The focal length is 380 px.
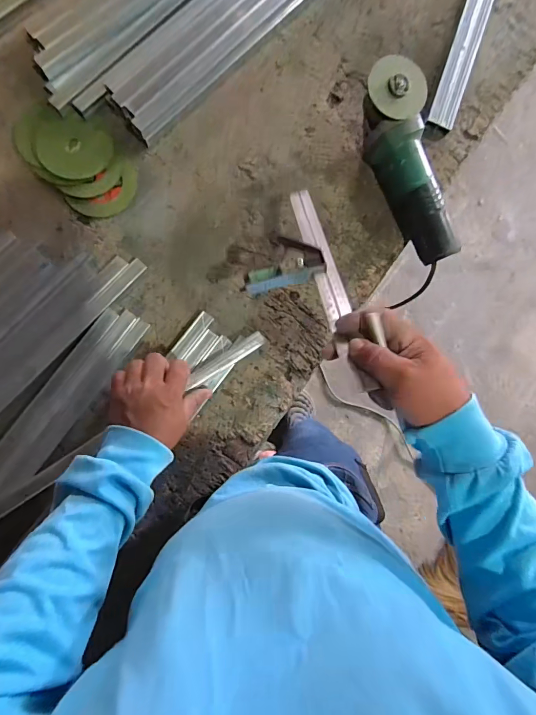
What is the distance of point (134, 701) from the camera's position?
0.21 m

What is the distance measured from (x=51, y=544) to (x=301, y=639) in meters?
0.24

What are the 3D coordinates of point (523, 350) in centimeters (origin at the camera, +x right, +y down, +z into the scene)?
(93.4, -2.4, 139.3)

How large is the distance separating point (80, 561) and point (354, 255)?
51.3cm

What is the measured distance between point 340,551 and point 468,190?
1.54 m

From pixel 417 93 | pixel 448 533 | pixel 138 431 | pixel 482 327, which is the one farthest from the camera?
pixel 482 327

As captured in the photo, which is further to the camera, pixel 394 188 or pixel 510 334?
pixel 510 334

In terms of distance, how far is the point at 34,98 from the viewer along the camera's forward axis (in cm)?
52.8

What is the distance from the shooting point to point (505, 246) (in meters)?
1.41

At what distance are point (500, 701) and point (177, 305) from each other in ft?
1.64

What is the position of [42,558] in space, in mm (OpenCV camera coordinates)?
(-192, 172, 324)

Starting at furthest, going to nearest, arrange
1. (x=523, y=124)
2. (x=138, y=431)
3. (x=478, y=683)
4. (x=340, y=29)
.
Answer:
1. (x=523, y=124)
2. (x=340, y=29)
3. (x=138, y=431)
4. (x=478, y=683)

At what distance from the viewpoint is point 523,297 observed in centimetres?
137.7

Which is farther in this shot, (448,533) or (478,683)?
(448,533)

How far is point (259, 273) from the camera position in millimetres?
436

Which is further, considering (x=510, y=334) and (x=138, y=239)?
(x=510, y=334)

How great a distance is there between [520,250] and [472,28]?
1017 mm

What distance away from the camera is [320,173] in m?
0.58

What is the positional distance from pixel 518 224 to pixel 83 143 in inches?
58.25

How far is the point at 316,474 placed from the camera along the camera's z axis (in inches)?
20.40

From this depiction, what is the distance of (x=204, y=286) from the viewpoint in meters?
0.56

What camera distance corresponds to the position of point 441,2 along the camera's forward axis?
2.031ft

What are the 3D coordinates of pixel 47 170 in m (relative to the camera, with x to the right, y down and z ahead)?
(-0.310, -0.262, 0.534)
